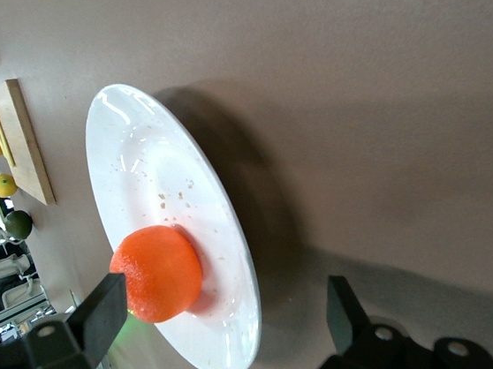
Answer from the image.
> Is the white plate at pixel column 153, row 176 left or right of the gripper, and by how much? I need it in cm. Tell me briefly.
About 7.2 centimetres left.
> How far do I shift left or right to line up with the orange at pixel column 156, row 259? I need it in cm. Tell me briefly.
I'd say 5.8 centimetres left.
> The white plate at pixel column 153, row 176 relative to the end effector axis, up/down, as seen from the wrist camera? I need it in cm. Tell me briefly.
The white plate at pixel column 153, row 176 is 2.9 centimetres up.
